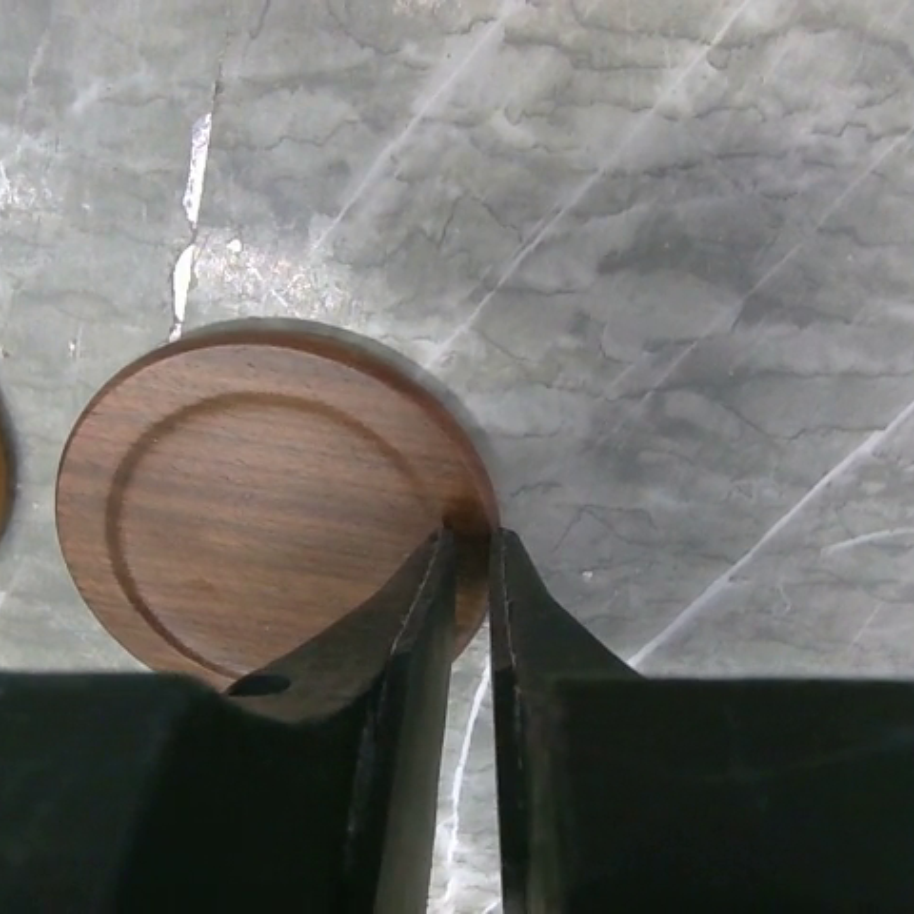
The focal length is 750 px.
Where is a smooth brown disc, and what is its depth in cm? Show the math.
Position in the image: (254, 475)
Opposite edges: (59, 536), (481, 462)
Apparent span = √((481 − 59)² + (536 − 462)²) = 428 px
Physical span ≈ 8.7 cm
Distance from the camera = focal length × physical span / apparent span = 750 × 8.7 / 428 = 15.2 cm
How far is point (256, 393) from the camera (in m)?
0.139
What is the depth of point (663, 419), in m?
0.146
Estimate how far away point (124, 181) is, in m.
0.129
